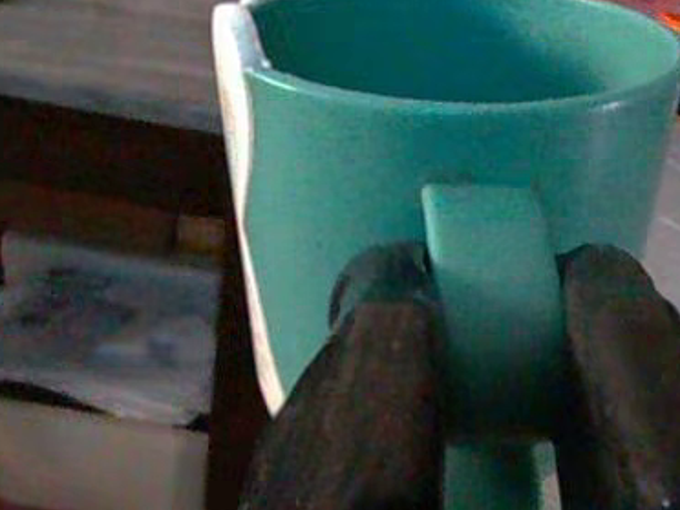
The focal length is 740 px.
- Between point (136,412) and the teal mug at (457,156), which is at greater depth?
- Point (136,412).
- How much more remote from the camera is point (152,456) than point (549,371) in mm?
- That's about 897mm.
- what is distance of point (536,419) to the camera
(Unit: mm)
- The camera is 80mm from point (536,419).
